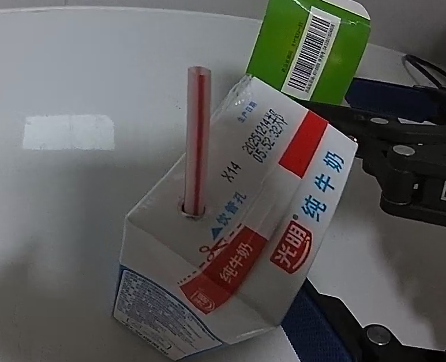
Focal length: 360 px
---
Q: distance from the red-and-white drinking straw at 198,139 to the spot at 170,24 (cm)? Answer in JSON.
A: {"answer_cm": 24.9}
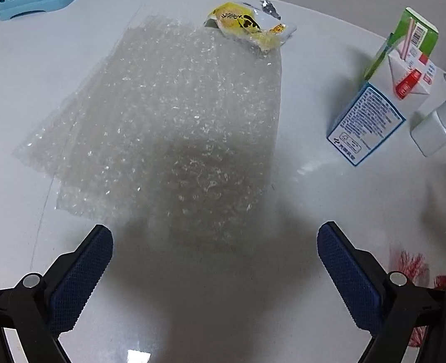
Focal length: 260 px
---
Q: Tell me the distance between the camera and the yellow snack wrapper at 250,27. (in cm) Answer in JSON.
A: {"answer_cm": 24.1}
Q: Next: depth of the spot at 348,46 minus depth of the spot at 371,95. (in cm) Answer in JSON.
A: {"answer_cm": 14.0}
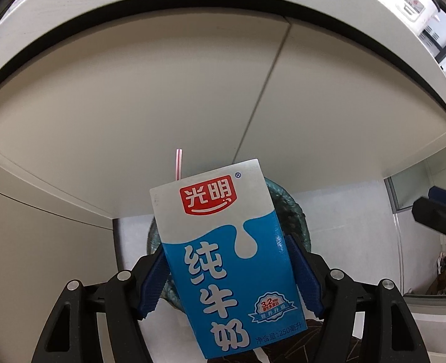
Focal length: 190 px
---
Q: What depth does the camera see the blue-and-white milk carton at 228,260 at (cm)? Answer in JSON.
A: {"answer_cm": 8.6}
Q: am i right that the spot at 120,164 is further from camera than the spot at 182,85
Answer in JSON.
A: {"answer": true}
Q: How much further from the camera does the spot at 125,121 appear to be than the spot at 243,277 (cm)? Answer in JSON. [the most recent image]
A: {"answer_cm": 6.3}
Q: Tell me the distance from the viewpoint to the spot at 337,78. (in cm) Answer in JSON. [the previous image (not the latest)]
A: {"answer_cm": 26.1}
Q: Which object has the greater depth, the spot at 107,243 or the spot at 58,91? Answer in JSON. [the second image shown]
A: {"answer": "spot at 58,91"}
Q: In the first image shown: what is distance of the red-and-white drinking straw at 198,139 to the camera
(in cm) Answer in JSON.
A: {"answer_cm": 7.4}
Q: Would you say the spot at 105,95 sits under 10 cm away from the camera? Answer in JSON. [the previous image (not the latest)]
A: {"answer": false}
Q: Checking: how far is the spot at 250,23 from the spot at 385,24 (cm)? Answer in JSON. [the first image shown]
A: {"answer_cm": 17.7}
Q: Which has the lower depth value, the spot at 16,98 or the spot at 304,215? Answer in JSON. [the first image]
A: {"answer": "spot at 304,215"}
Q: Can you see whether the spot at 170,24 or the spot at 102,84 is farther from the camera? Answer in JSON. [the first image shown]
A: {"answer": "spot at 170,24"}
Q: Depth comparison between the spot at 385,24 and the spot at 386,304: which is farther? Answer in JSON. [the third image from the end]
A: {"answer": "spot at 385,24"}
